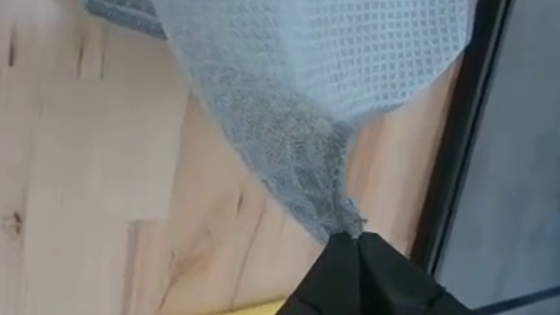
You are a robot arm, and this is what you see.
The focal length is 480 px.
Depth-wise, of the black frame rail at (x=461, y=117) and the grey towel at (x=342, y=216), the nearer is the grey towel.
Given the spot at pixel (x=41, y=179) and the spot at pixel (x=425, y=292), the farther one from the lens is the spot at pixel (x=41, y=179).
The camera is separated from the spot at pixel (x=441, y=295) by 0.072 m.
